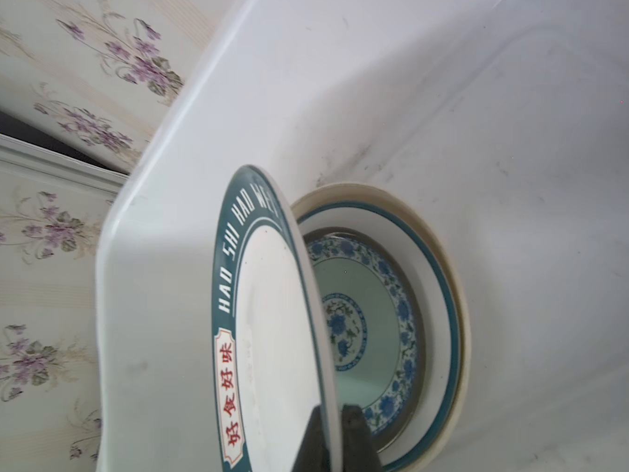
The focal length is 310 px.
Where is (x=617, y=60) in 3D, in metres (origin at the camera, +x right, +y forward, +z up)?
(0.183, 0.181, 0.099)

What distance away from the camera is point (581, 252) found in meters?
0.174

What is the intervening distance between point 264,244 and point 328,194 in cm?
9.6

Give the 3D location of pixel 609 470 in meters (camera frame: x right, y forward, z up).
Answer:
(0.151, 0.149, -0.113)

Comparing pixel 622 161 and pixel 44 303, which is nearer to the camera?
pixel 622 161

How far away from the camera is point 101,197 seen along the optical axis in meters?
0.664

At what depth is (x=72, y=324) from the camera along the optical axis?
60.9 centimetres

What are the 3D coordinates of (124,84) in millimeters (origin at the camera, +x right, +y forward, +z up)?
(-255, 443, 190)

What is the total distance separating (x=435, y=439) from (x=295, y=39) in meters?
0.251

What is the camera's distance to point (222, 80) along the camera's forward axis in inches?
8.62

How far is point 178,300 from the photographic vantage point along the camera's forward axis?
0.907ft

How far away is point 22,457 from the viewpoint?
0.540 meters

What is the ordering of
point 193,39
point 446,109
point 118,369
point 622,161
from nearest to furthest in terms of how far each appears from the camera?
1. point 622,161
2. point 118,369
3. point 446,109
4. point 193,39

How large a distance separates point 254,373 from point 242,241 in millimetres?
73

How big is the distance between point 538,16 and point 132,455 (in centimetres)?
38.4

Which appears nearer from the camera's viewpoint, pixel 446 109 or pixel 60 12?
pixel 446 109

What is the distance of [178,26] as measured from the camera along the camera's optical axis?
1.140 ft

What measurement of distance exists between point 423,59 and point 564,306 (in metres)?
0.194

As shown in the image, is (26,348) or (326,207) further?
(26,348)

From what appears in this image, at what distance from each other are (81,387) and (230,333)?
1.941 feet

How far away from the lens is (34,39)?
40.2cm

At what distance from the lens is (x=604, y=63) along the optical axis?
0.185 meters

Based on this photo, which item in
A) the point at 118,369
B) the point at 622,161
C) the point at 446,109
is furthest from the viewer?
the point at 446,109
